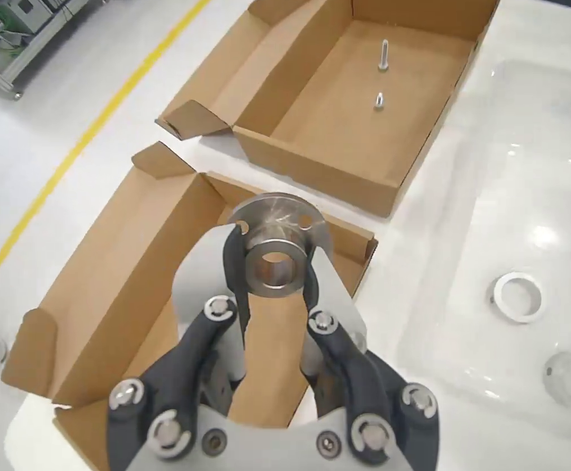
Has the spot at [73, 143] got more than 3400 mm of space between it and the camera?
A: Yes B: No
B
From the camera, how far is the spot at [349, 140]?
A: 43 mm B: 182 mm C: 373 mm D: 89 mm
C
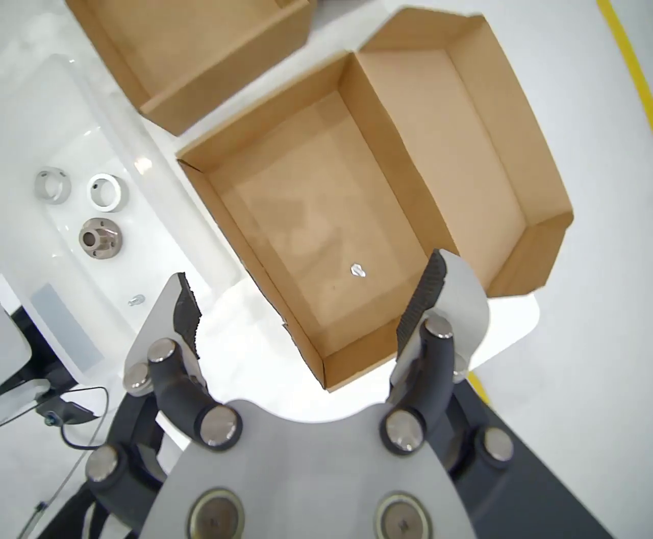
Has the spot at [106, 492] got more than 100 mm of space between it and the camera?
A: Yes B: No
B
From the camera, how far is the spot at [465, 175]?
A: 310 mm B: 184 mm C: 109 mm
A
